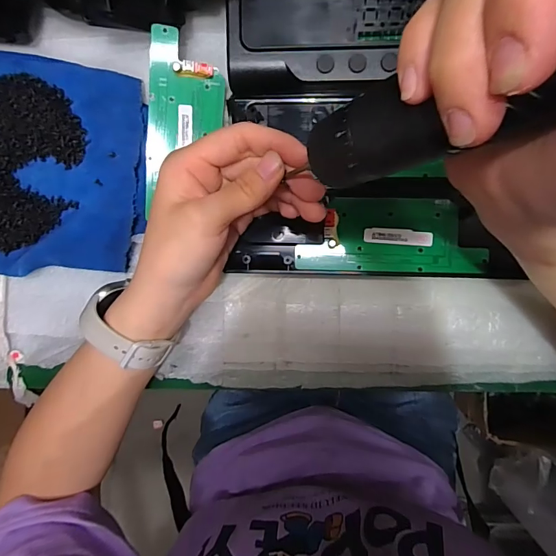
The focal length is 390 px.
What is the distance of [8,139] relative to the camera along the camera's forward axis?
30.9 centimetres

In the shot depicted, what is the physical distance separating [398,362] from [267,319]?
10.7 cm

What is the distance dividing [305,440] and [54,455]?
0.789ft

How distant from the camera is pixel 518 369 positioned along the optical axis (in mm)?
298

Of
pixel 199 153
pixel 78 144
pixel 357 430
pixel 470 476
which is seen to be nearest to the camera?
pixel 199 153

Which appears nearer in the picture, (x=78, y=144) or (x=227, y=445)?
(x=78, y=144)

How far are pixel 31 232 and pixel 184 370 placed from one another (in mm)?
165

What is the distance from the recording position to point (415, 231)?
285mm

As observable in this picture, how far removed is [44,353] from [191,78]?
9.75 inches

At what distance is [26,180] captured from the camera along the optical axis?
31.3 cm

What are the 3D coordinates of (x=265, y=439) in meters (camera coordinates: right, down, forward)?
(-0.014, 0.183, 0.440)

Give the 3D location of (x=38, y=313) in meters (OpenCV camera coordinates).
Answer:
(-0.197, 0.029, 0.320)

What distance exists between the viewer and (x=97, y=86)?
0.305 metres

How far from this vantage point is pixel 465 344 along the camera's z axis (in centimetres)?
29.7

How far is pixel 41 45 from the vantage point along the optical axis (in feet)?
1.037

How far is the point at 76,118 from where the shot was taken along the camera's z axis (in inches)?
12.05

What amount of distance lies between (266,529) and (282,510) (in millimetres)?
22

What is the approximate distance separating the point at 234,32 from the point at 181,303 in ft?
0.629

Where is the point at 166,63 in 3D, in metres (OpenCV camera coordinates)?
(-0.081, -0.155, 0.281)

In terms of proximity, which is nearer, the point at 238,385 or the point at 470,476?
the point at 238,385

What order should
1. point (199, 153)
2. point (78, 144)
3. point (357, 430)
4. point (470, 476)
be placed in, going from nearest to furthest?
point (199, 153) < point (78, 144) < point (357, 430) < point (470, 476)

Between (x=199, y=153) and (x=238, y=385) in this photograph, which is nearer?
(x=199, y=153)

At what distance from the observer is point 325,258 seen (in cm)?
29.0
